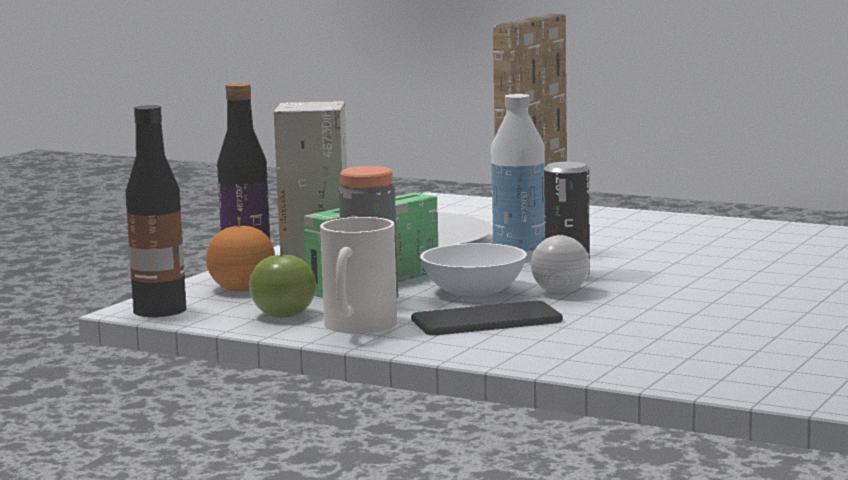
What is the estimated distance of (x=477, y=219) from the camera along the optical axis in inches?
90.05

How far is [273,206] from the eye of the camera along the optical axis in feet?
21.77

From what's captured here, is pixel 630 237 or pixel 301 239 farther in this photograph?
pixel 630 237

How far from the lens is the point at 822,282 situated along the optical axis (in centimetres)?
198.6

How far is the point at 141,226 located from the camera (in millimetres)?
1891

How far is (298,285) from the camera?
6.125ft

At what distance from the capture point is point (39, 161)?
7.80 metres

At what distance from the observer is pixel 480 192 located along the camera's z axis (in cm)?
680.1

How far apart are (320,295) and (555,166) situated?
0.31 m

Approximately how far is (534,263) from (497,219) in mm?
186

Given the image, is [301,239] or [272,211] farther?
[272,211]

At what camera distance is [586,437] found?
3.91 m

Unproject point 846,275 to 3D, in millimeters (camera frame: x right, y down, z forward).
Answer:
(494, 42, 2015)

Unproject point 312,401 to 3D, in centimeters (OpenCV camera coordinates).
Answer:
(-27.4, 39.6, 422.5)

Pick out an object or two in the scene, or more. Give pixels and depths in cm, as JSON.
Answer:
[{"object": "bottle", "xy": [242, 166], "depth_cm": 205.2}, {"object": "mug", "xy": [358, 274], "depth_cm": 181.0}]

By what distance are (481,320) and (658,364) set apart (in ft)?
0.74

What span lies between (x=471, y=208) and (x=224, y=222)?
491 millimetres

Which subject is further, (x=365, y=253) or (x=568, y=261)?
(x=568, y=261)
